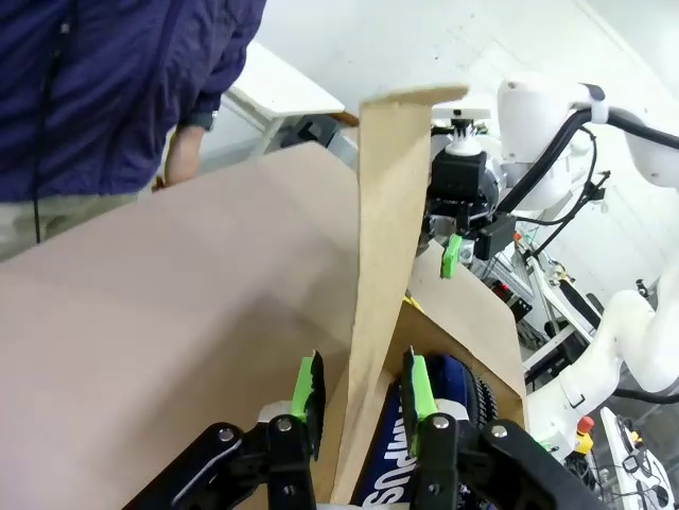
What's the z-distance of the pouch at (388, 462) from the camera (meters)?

0.286 meters

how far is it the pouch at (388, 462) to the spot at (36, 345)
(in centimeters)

28.4 centimeters

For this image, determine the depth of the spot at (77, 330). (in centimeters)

23.3 centimeters

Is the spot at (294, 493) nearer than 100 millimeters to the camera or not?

yes

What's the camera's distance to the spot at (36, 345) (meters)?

0.203 meters

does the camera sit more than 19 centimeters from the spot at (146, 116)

yes

